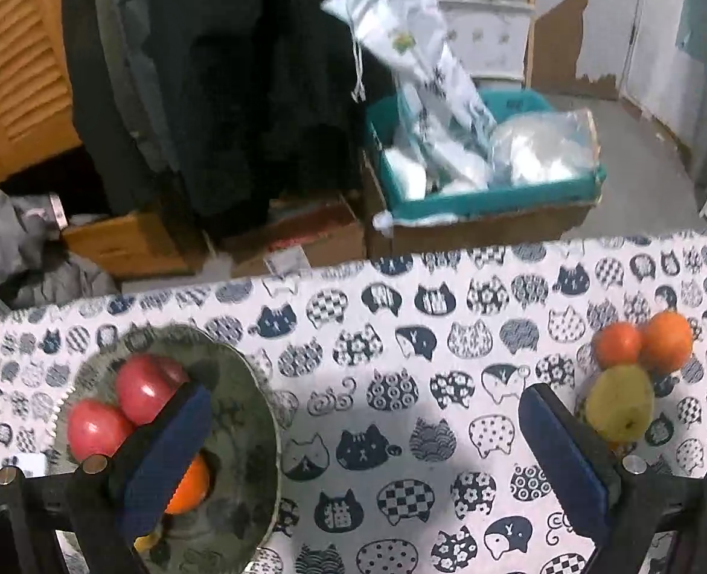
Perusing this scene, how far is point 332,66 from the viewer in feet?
1.50

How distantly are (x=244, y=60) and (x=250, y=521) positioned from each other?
1.690ft

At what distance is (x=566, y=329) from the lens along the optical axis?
31.4 centimetres

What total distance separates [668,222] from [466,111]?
0.95m

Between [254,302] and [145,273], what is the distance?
65.2 centimetres

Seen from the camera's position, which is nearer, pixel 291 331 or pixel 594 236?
pixel 291 331

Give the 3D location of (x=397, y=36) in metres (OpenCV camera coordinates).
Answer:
(0.052, -0.308, 0.379)

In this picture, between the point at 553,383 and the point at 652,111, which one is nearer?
the point at 553,383

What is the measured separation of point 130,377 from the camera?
0.26 meters

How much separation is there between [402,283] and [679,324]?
0.28 metres

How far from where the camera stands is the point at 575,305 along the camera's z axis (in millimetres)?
324

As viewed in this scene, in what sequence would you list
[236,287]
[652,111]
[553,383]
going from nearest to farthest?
1. [553,383]
2. [236,287]
3. [652,111]

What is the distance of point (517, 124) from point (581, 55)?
1353 mm

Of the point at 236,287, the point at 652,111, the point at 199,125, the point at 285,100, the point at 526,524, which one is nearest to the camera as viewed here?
the point at 526,524

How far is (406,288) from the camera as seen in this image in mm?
340

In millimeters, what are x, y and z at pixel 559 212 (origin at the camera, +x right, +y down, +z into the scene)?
(317, -113, 501)

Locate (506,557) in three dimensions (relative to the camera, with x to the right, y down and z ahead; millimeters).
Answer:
(111, 201, 202)

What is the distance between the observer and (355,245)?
0.72m

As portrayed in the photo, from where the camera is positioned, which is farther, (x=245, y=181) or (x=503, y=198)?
(x=245, y=181)

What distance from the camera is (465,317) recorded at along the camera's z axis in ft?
1.07

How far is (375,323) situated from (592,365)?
0.696ft

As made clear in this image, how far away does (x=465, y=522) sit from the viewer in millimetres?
222

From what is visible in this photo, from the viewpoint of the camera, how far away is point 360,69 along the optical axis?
406 mm
